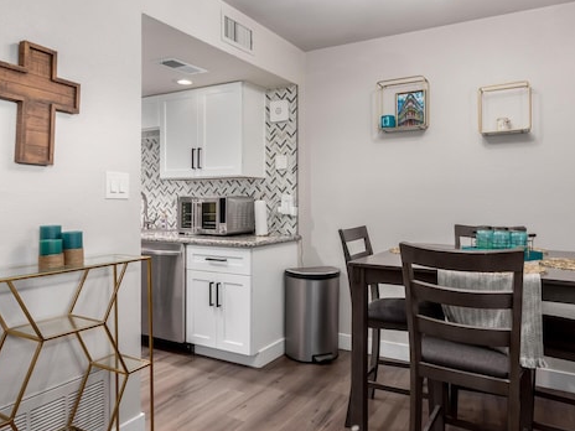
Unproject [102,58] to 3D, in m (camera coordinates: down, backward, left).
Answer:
(-0.73, -2.06, 0.86)

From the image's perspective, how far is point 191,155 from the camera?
396 centimetres

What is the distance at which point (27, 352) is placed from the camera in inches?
70.7

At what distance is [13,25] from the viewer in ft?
5.66

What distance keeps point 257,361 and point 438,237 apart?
160cm

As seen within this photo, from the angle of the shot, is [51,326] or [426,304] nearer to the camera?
[51,326]

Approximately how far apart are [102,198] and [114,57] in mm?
678

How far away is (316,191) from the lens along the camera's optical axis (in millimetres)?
3727

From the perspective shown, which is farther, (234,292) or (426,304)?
(234,292)

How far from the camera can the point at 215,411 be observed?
2.52 meters

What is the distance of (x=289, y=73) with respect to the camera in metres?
3.54

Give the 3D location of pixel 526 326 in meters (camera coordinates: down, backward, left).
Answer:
(0.41, -1.59, -0.89)

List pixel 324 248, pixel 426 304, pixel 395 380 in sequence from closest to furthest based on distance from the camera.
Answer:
pixel 426 304 < pixel 395 380 < pixel 324 248

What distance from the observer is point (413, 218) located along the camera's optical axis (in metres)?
3.29

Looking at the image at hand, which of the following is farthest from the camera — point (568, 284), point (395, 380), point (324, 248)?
point (324, 248)

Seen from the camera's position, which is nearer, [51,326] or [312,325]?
[51,326]

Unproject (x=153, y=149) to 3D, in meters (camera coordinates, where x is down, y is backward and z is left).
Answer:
(-0.69, -4.60, 1.39)

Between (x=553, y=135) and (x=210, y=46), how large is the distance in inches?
90.4

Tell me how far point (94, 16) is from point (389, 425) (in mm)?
2503

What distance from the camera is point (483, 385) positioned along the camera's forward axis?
1.57 meters

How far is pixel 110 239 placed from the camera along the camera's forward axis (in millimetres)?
2116

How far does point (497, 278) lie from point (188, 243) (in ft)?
7.70

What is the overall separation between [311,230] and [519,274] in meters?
2.40
